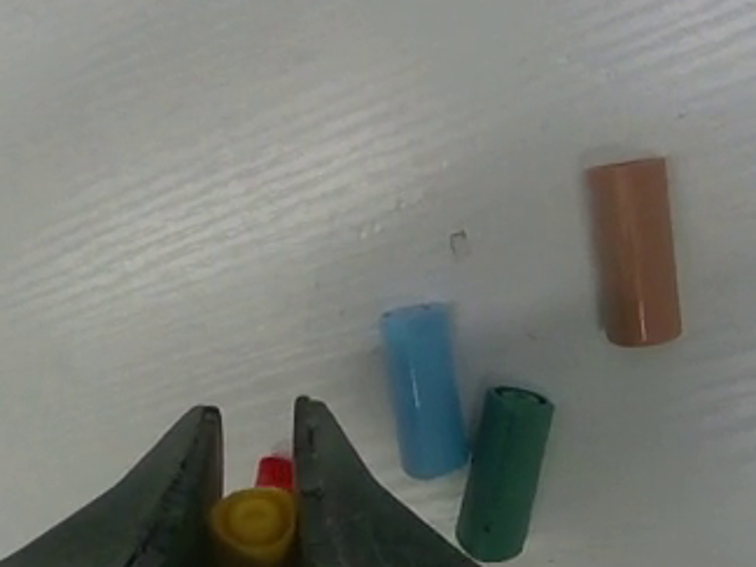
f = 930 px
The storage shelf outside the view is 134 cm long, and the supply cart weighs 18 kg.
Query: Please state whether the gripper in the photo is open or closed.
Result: Closed on an object.
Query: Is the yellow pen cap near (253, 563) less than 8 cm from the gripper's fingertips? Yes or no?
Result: Yes.
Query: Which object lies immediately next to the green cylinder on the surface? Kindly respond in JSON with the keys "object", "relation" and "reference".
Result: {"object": "light blue cylinder", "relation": "next to", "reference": "green cylinder"}
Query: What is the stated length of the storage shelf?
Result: The storage shelf is 134 cm long.
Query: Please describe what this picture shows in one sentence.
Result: The picture shows a dark two-fingered gripper holding a yellow, cap-like object above a pale surface, on which blue, green and brown cylinders lie, with a small red object partly visible behind the held one.
